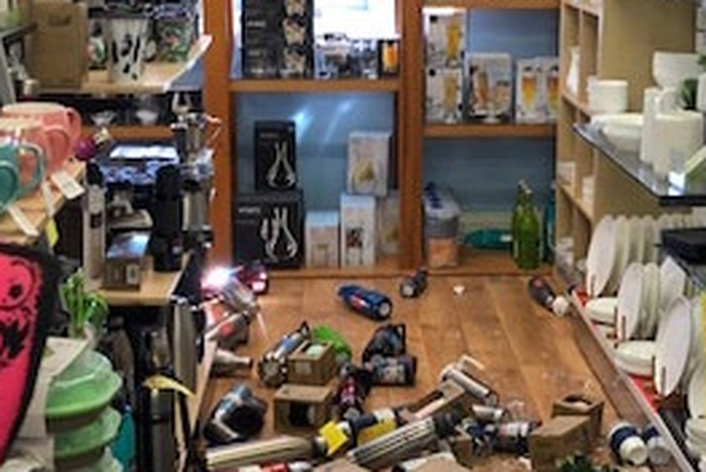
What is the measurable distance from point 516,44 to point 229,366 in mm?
2613

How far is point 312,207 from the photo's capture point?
7.14m

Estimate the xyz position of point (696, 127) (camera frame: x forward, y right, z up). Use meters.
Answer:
(4.24, 0.97, 0.31)

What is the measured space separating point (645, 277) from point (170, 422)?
1.64 meters

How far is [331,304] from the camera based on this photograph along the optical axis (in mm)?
6129

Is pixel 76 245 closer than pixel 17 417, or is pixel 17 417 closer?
pixel 17 417

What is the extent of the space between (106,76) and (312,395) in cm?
121

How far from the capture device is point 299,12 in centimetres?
656

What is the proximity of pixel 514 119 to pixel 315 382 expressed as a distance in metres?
2.31

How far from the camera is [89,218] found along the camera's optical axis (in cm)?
344

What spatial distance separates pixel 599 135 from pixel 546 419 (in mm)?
903

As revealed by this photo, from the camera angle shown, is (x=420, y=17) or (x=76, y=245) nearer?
(x=76, y=245)

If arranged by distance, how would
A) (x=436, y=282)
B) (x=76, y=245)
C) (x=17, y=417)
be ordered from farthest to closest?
(x=436, y=282)
(x=76, y=245)
(x=17, y=417)

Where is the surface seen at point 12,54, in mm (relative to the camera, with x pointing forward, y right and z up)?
(3609, -801, 426)

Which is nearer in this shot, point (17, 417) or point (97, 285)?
point (17, 417)

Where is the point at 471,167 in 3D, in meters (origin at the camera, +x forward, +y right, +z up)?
(7.11, 0.56, 0.32)

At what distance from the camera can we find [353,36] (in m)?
6.89

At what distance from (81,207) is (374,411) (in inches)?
66.3

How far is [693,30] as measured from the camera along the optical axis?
17.4ft

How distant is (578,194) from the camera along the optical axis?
5943 millimetres

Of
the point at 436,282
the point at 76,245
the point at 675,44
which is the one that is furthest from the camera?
the point at 436,282

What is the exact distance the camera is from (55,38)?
146 inches

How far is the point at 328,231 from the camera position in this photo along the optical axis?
21.8 feet
